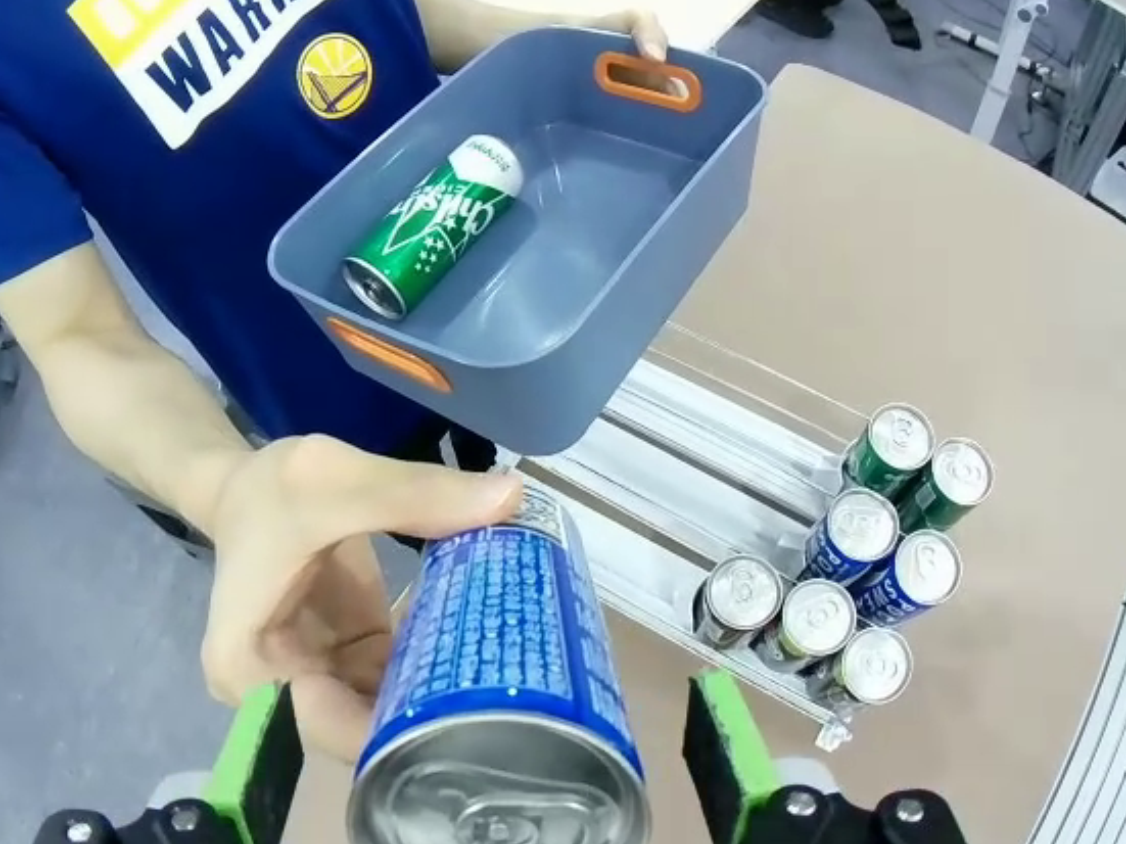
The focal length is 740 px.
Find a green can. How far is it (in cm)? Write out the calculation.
Pixel: (432, 229)
Edges: (407, 198), (465, 253)
Apparent span = sqrt((465 - 407)^2 + (253 - 198)^2) = 80 px
Actual span: about 5.0 cm
Depth = focal length * actual span / apparent span = 740 * 5.0 / 80 = 46.2 cm
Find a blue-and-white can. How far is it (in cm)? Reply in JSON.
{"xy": [501, 712], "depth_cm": 13.5}
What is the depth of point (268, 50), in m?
0.431
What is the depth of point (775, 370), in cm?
65.7
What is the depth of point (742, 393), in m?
0.653
